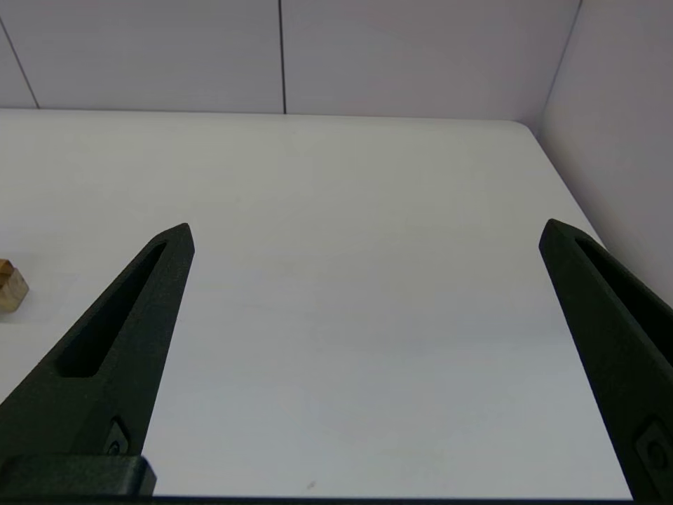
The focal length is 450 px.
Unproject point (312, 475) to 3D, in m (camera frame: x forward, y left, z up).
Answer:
(0.293, 0.016, -0.145)

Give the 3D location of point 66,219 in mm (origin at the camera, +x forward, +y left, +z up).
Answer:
(485, 297, 36)

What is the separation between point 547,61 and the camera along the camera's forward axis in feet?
2.06

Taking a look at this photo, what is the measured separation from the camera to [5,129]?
2.103 feet

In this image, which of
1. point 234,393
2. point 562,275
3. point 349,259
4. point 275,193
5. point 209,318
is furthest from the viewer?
point 275,193

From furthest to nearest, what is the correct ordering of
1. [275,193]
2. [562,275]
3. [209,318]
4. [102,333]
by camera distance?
1. [275,193]
2. [209,318]
3. [562,275]
4. [102,333]

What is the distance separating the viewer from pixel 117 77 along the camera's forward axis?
2.126ft

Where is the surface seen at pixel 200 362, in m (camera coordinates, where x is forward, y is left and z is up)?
(0.355, 0.109, -0.087)

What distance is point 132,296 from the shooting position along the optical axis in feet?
0.31

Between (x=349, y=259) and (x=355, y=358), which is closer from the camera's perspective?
(x=355, y=358)

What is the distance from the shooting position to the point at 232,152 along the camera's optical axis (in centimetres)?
60.6

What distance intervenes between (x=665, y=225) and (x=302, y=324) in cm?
34.8

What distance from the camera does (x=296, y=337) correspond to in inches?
14.87

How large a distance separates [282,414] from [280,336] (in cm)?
7.1

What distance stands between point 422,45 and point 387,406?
1.608 feet

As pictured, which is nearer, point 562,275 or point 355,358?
point 562,275

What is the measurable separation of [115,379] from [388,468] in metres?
0.26

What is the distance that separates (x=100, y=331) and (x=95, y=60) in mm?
684

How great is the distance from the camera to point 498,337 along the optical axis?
0.38 metres

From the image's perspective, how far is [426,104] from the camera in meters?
0.67

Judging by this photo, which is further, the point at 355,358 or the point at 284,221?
the point at 284,221

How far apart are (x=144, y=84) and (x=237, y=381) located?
50.9cm

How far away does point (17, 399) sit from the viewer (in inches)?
2.71
